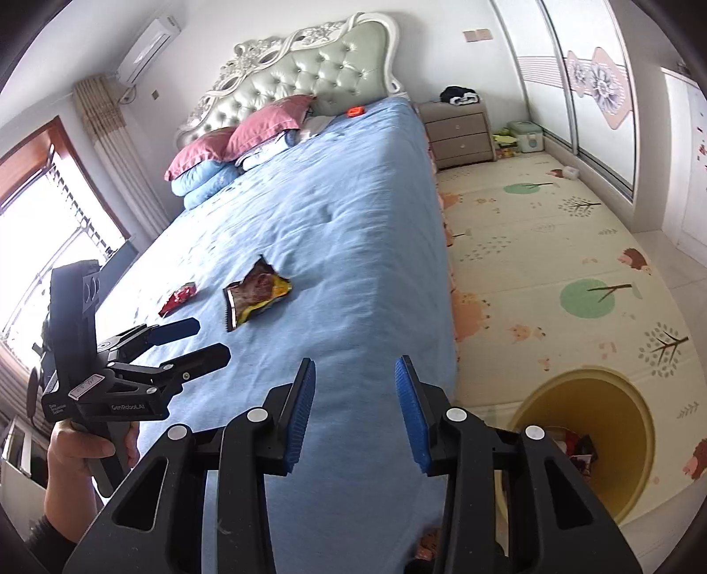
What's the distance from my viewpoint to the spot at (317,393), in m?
approx. 0.195 metres
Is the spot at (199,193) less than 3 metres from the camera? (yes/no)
yes
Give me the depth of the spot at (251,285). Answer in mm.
approx. 315 millimetres
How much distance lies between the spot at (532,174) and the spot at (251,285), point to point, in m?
approx. 1.569 metres
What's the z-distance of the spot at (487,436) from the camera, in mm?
approx. 65 millimetres
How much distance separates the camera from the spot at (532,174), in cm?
approx. 116.3 centimetres
